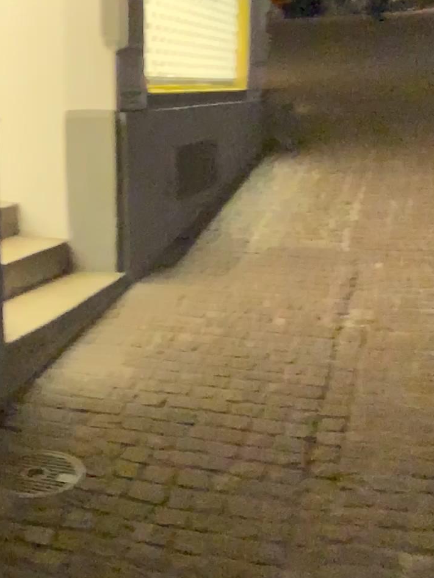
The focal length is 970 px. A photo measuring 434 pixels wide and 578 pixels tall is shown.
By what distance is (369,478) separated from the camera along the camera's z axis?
2854 mm

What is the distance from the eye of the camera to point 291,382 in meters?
3.51

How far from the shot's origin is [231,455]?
2.97 m

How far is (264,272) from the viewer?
4.75 meters

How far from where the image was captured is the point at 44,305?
395 centimetres

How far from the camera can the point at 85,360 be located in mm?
3664

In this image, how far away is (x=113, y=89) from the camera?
4.42 metres

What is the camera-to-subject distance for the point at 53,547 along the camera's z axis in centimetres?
244

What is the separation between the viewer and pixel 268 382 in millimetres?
3510

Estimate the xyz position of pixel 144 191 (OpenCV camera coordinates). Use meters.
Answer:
(-0.35, -0.47, 4.72)
